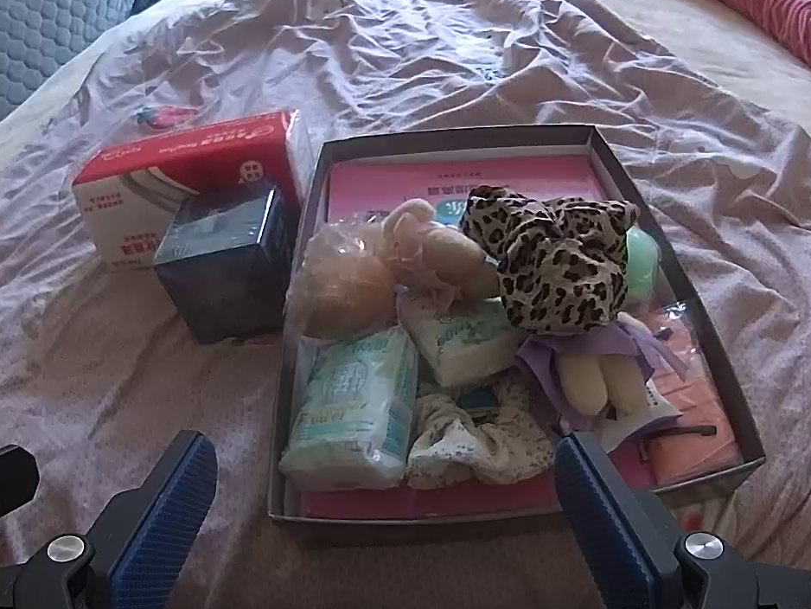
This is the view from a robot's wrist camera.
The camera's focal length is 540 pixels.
If this photo were rotated 90 degrees clockwise, would the green tissue pack be below or above the patterned scrunchie? Answer: above
After a left-right flip of the image, is the patterned scrunchie to the left or right of the green tissue pack? Answer: left
If the shallow grey tray at pixel x=722, y=377 were slid sideways to the nearer side edge of the photo, which edge would it reach, left or right? Answer: right
Scanning this photo from top to bottom, which of the bagged plush or the green tissue pack do you reach last? Answer: the green tissue pack
